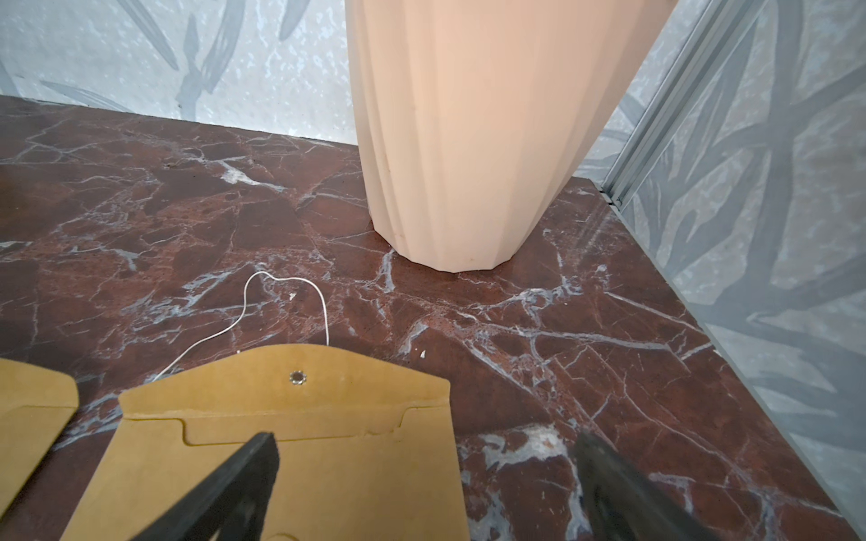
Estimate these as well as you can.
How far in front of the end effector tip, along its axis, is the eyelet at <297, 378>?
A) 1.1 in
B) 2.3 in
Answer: B
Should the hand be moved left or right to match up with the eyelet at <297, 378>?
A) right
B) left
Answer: B
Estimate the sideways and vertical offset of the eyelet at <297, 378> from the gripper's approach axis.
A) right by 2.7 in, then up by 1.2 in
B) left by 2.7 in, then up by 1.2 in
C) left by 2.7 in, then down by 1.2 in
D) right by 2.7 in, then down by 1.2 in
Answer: C
